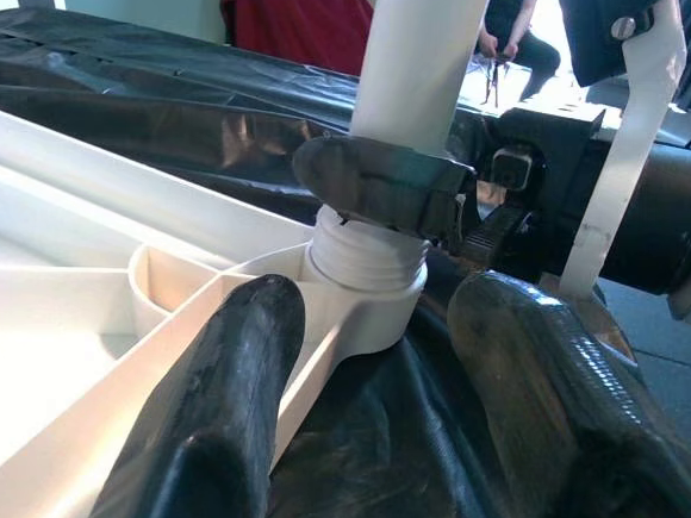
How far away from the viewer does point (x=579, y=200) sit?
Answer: 14.3 centimetres, roughly.
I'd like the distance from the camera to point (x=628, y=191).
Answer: 12.9 centimetres, roughly.
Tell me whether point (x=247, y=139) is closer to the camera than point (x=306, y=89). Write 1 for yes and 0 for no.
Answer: 1
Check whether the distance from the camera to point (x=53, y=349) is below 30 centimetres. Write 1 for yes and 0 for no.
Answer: 1
